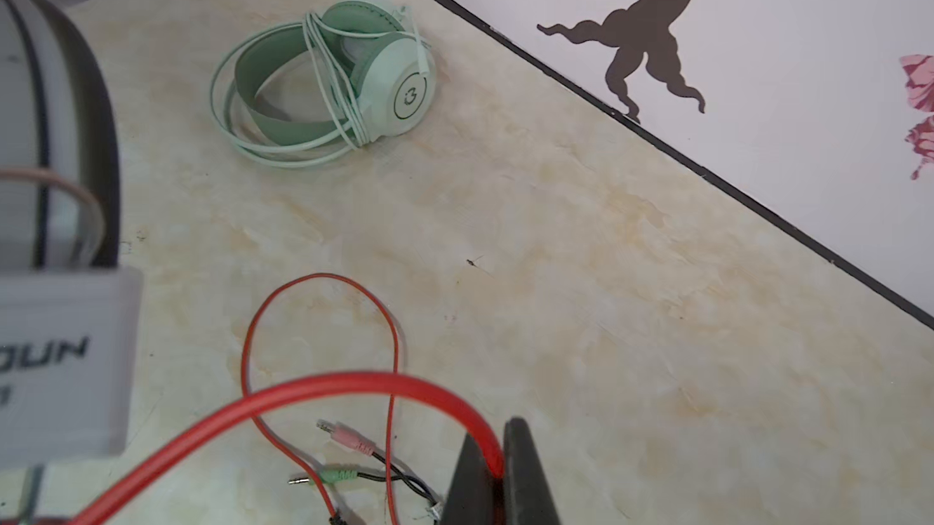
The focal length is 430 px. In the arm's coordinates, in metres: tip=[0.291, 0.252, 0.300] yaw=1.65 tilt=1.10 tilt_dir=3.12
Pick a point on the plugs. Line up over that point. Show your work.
Plugs: pixel (345, 440)
Going straight down, the gripper lands at: (418, 503)
Error right in the picture ≈ -0.059 m
Error up in the picture ≈ 0.038 m
Picture right, in the arm's axes = (cos(yaw), sin(yaw)) = (cos(1.65), sin(1.65)) = (-0.079, 0.997)
Picture up, in the arm's axes = (-sin(yaw), cos(yaw)) = (-0.997, -0.079)
Move = error right × picture right + error up × picture up = -0.059 × (-0.079, 0.997) + 0.038 × (-0.997, -0.079) = (-0.033, -0.062) m
Goal = tip + move = (0.291, 0.252) + (-0.033, -0.062) = (0.258, 0.190) m
Distance to move = √((-0.033)² + (-0.062)²) = 0.070 m
Lined up before the move (within 0.02 m)? 0.070 ≥ 0.02, so no
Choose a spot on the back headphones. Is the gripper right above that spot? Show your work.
Back headphones: pixel (393, 93)
Going straight down, the gripper lands at: (418, 503)
Error right in the picture ≈ -0.061 m
Error up in the picture ≈ 0.318 m
Picture right, in the arm's axes = (cos(yaw), sin(yaw)) = (cos(1.65), sin(1.65)) = (-0.079, 0.997)
Picture up, in the arm's axes = (-sin(yaw), cos(yaw)) = (-0.997, -0.079)
Move = error right × picture right + error up × picture up = -0.061 × (-0.079, 0.997) + 0.318 × (-0.997, -0.079) = (-0.312, -0.086) m
Goal = tip + move = (0.291, 0.252) + (-0.312, -0.086) = (-0.021, 0.166) m
Distance to move = √((-0.312)² + (-0.086)²) = 0.324 m
Lined up (within 0.02 m)? 0.324 ≥ 0.02, so no
